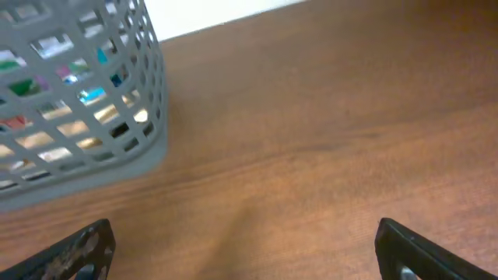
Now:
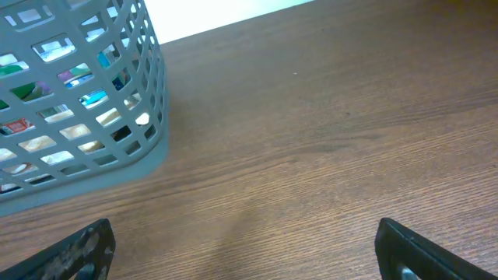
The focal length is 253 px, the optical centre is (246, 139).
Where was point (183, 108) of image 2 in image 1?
[182, 105]
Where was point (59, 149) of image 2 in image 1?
[57, 146]
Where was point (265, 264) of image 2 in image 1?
[264, 261]
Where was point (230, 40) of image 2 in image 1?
[230, 37]
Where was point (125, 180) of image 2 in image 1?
[124, 178]
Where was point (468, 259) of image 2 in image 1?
[466, 258]
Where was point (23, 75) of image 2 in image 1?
[21, 71]
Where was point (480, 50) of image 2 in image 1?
[479, 50]
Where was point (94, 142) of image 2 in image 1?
[92, 139]
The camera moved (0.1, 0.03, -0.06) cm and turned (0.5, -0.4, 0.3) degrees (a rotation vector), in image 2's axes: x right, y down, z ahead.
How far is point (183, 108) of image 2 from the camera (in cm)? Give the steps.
Same point in image 1: (182, 105)
Lens distortion: small
Corrected for the turn = (182, 105) rotated by (-0.5, 0.4, -0.3) degrees = (184, 108)
Disparity in x = 184 - 183 = 1 px, too small to triangulate
Depth ≈ 38.0 cm
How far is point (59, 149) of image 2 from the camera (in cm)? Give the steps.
Same point in image 1: (57, 146)
Lens distortion: small
Corrected for the turn = (57, 146) rotated by (-0.5, 0.4, -0.3) degrees = (60, 149)
Disparity in x = 60 - 59 = 1 px, too small to triangulate
Depth ≈ 24.8 cm
